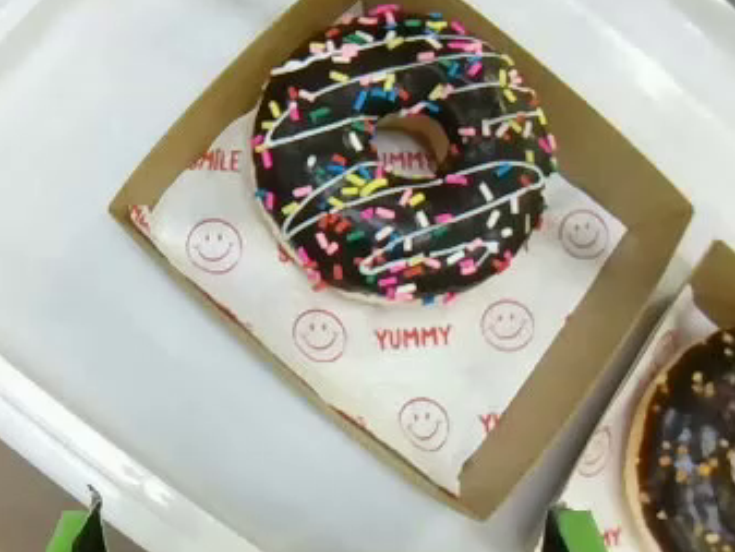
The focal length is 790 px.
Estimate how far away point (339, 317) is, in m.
0.24
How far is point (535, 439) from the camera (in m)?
0.24
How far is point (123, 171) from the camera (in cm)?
24.5
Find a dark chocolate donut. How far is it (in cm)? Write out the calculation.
Location: (378, 232)
Opposite edges: (336, 25), (467, 286)
Span in the image = √((467 - 336)² + (286 - 25)²) = 292 px
Actual span ≈ 8.8 cm
Depth = focal length × actual span / span in the image = 790 × 8.8 / 292 = 23.8 cm
